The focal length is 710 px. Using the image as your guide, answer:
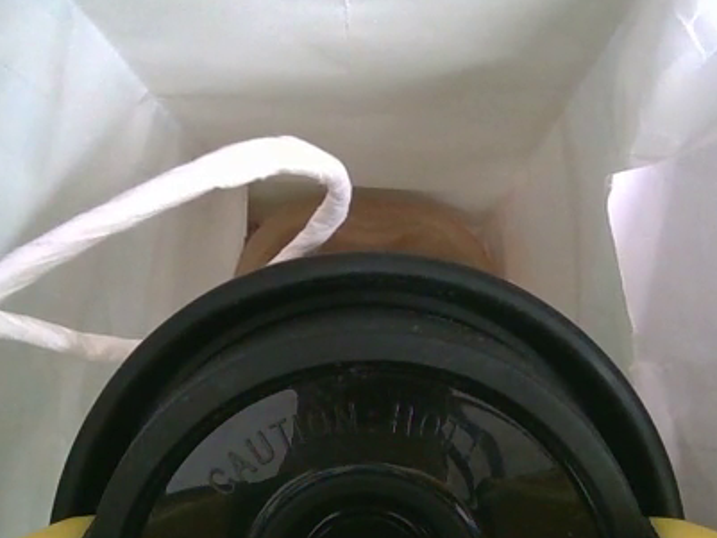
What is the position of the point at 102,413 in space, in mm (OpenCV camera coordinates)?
(-34, 19, 93)

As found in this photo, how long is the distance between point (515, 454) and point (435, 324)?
0.061 ft

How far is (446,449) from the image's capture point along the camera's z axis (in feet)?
0.26

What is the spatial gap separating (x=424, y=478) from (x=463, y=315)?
0.077 ft

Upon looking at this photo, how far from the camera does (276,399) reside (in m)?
0.08

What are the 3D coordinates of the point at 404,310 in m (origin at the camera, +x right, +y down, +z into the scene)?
(0.006, 0.006, 0.093)

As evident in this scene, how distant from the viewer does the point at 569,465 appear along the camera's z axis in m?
0.08

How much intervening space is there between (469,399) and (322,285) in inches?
0.96

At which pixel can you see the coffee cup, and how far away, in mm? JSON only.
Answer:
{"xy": [365, 411], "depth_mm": 80}

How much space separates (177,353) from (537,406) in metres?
0.05

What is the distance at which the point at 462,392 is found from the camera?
0.265 ft

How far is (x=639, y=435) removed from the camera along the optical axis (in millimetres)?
94

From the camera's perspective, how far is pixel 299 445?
80mm

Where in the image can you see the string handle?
[61,251]

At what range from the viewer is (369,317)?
0.09m

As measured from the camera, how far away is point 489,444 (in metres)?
0.08
